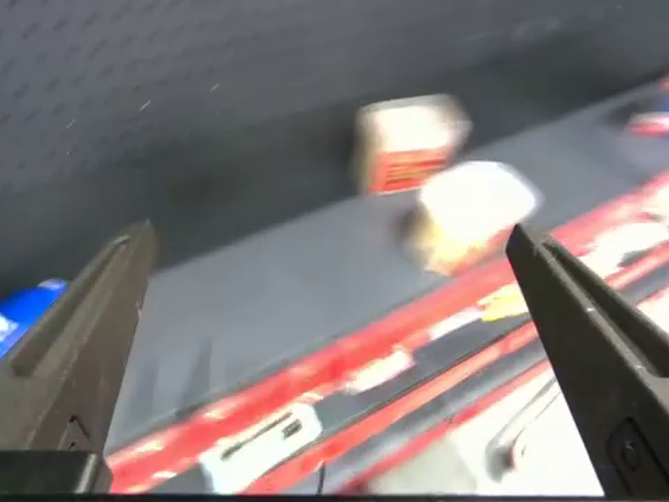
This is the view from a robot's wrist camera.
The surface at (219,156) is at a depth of 20.8 inches.
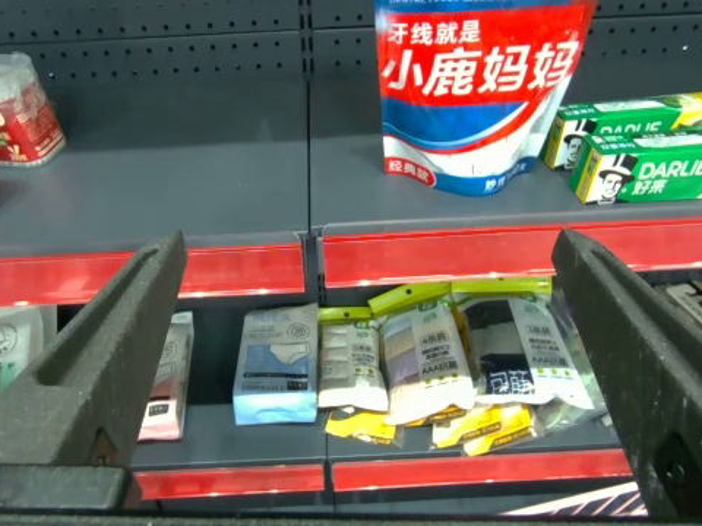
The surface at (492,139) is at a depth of 14.4 inches.
